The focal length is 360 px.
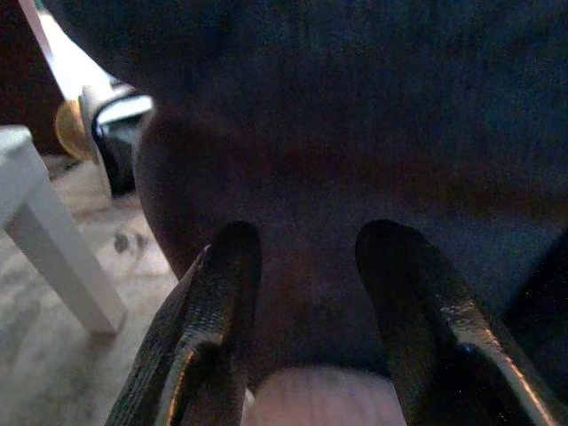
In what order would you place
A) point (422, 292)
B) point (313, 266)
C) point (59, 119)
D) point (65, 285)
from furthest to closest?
point (59, 119)
point (65, 285)
point (313, 266)
point (422, 292)

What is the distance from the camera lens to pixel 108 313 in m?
0.558

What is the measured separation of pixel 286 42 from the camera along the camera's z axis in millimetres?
83

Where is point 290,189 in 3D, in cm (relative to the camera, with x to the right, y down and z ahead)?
(0.3, -1.0, 13.9)

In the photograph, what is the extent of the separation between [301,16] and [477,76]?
4.2 cm

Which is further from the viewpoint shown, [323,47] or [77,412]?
[77,412]

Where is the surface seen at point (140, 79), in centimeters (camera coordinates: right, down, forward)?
(-4.0, -3.8, 9.9)

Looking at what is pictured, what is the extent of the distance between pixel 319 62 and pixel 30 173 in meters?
0.422

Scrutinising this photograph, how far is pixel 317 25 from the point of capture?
79 millimetres

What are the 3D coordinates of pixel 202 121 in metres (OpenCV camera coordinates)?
(-0.025, -0.028, 0.109)

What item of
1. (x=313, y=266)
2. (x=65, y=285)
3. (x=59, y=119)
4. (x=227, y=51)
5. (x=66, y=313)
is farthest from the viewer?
(x=59, y=119)

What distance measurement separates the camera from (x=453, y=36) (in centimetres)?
7.6

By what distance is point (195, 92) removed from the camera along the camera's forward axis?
0.098m

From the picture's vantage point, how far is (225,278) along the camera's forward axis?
0.068 m

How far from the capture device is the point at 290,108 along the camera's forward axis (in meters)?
0.095

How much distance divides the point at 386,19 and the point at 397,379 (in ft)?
0.253

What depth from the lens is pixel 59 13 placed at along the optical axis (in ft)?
0.303

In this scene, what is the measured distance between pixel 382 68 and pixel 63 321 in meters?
0.690

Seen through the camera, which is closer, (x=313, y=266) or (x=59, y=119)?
(x=313, y=266)

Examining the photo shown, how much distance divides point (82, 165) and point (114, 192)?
0.170 metres

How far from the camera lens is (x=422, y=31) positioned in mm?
76

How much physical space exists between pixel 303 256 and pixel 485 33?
0.416 feet

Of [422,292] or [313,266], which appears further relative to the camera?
[313,266]
